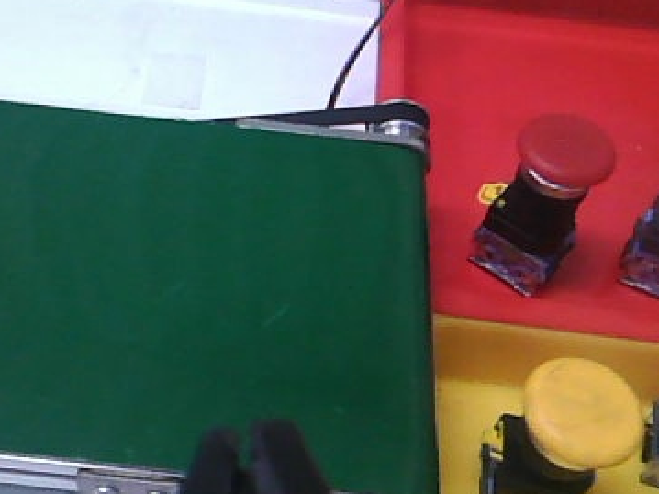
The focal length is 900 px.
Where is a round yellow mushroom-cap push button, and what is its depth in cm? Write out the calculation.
Location: (582, 414)
Edge pixels: (524, 414), (641, 414)
Span in pixels = 641 - 524 = 117 px
Actual span: about 3.7 cm
Distance from the camera = focal length * actual span / span in pixels = 900 * 3.7 / 117 = 28.5 cm
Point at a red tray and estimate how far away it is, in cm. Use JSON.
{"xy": [505, 32], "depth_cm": 51.7}
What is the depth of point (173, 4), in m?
0.514
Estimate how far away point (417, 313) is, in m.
0.316
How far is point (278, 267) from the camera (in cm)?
32.3
